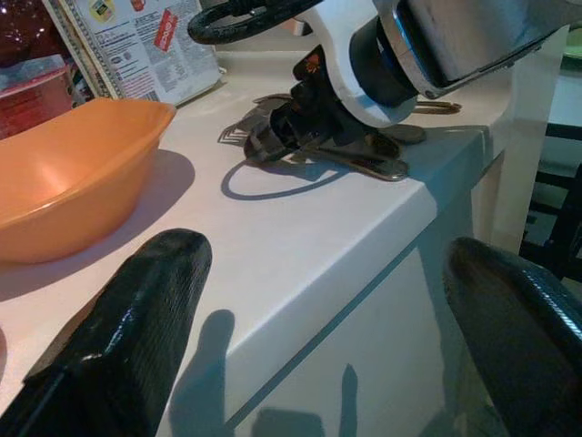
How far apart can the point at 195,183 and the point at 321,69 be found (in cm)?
13.0

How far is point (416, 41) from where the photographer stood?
0.164 m

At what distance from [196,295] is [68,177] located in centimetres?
26.9

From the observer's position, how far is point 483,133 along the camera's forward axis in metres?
0.255

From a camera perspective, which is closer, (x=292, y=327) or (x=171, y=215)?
(x=292, y=327)

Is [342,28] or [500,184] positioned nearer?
[342,28]

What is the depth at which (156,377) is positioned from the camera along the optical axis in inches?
2.80

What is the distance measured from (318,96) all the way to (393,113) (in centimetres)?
4.4

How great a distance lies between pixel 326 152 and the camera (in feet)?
0.870

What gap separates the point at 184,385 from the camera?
0.145 meters

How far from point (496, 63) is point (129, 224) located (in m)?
0.232

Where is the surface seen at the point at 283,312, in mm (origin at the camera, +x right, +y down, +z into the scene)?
(-5, 43, 167)

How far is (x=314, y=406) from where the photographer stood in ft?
0.821

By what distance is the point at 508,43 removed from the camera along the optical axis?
14.6cm

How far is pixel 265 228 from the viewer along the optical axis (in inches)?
8.51

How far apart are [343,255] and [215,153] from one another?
0.582 ft

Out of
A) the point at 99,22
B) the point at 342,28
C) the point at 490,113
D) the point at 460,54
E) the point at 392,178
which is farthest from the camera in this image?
the point at 99,22

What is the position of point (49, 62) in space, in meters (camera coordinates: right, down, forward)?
(-0.275, -0.174, 0.415)

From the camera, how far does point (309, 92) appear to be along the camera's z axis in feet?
0.723

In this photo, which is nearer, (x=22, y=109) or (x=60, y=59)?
(x=22, y=109)

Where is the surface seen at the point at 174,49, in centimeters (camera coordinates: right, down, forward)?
(-14.1, -19.6, 43.3)

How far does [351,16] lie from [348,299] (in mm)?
151

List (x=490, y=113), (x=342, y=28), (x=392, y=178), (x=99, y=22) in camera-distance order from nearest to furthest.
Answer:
(x=342, y=28), (x=392, y=178), (x=490, y=113), (x=99, y=22)
